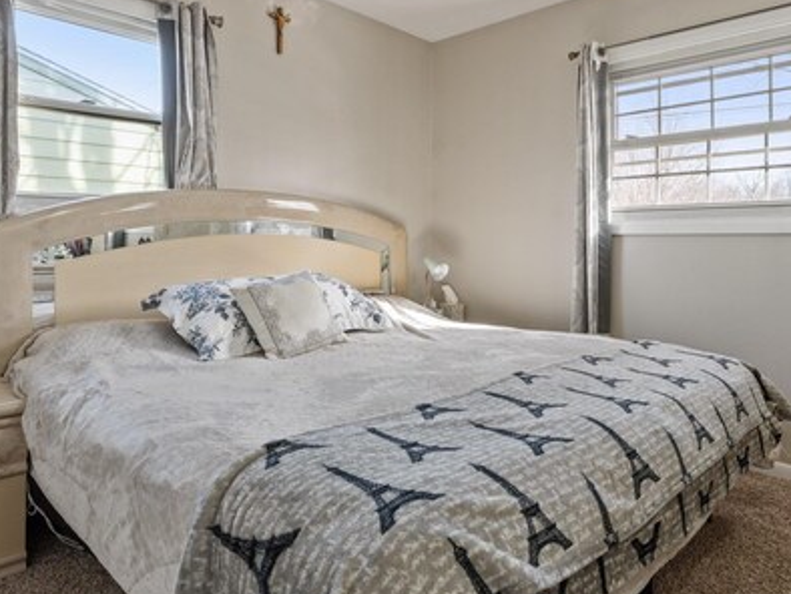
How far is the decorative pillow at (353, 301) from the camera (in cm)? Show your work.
Endpoints: (313, 274), (393, 327)
Actual size ≈ 45.2 cm
Apparent size = √((393 - 313)² + (327 - 274)²) = 96 px
Focal length ≈ 600 px
Depth = focal length × actual size / apparent size = 600 × 45.2 / 96 = 282.5 cm
